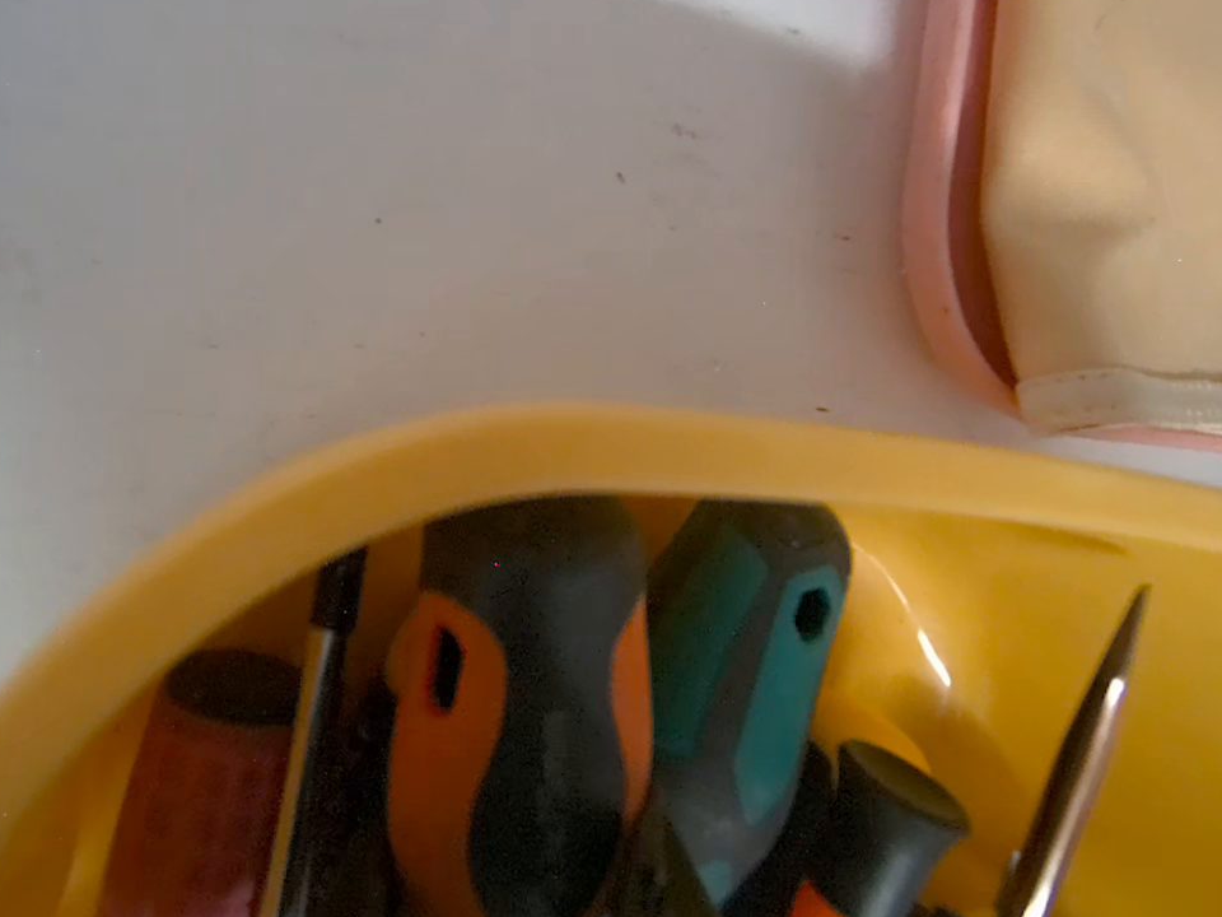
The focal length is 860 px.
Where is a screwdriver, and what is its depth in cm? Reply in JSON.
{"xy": [514, 664], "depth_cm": 7.5}
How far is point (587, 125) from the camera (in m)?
0.124
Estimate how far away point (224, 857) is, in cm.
9.5
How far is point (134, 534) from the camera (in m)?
0.112
